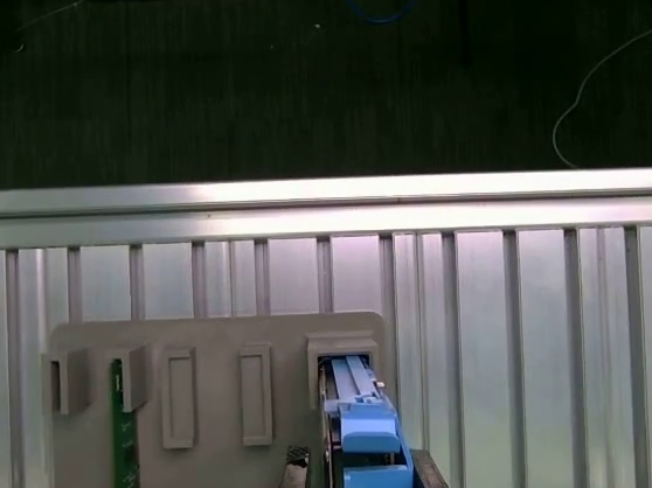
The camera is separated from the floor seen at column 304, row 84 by 109.0 centimeters.
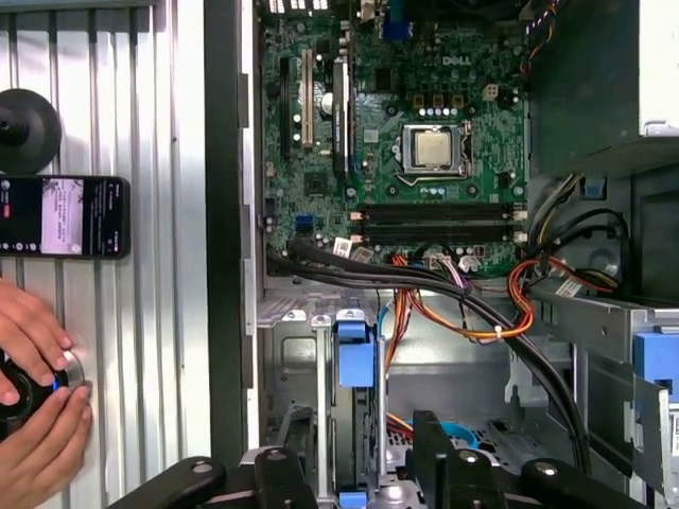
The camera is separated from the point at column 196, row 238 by 41.1 centimeters.
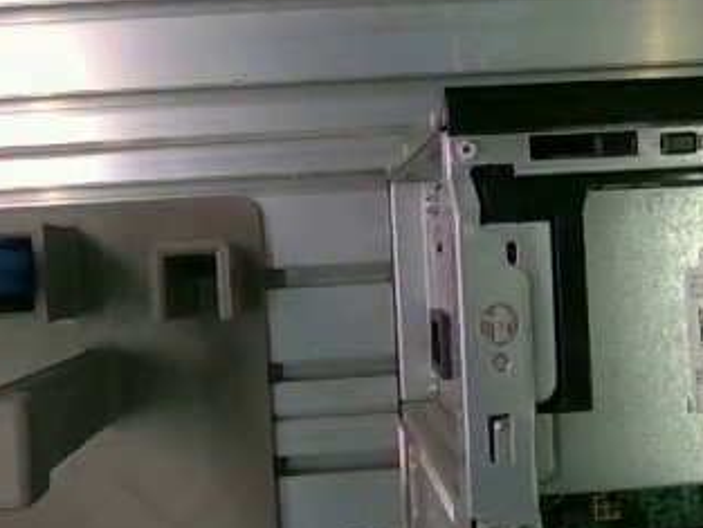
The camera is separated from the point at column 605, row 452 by 22.5 centimeters.
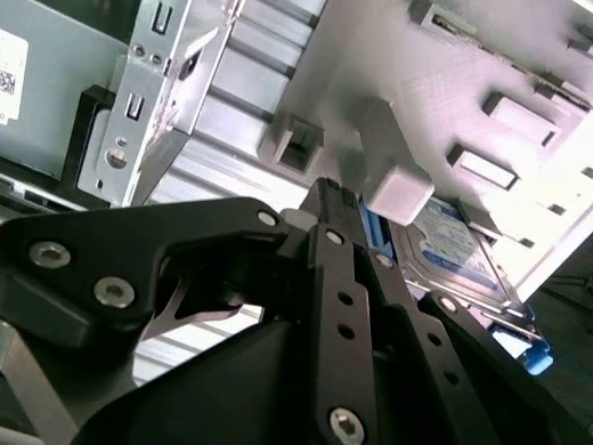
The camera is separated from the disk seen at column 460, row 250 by 31.4 centimeters.
